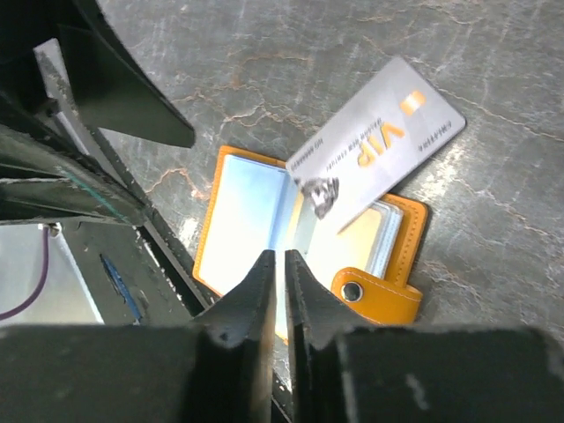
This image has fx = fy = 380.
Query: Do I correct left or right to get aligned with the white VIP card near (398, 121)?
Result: right
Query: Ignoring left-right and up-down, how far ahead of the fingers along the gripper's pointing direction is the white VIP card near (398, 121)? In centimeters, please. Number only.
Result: 7.5
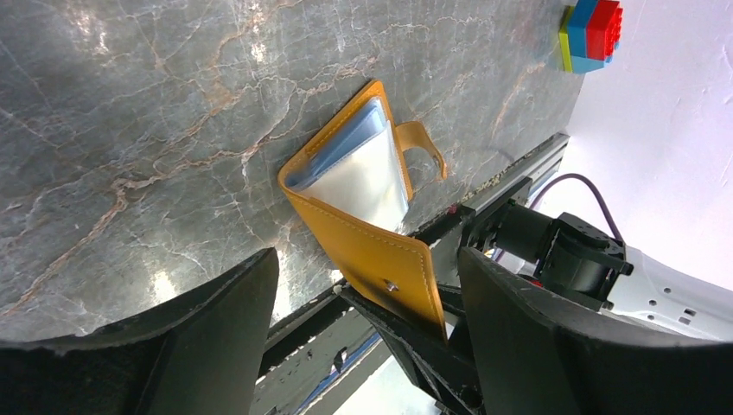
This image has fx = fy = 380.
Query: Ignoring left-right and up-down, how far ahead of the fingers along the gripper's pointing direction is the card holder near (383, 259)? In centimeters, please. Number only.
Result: 0.8
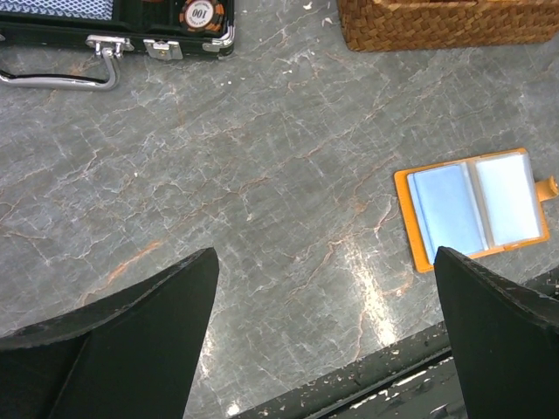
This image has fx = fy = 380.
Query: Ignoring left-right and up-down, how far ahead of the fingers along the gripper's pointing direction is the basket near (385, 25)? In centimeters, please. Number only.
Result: 27.1
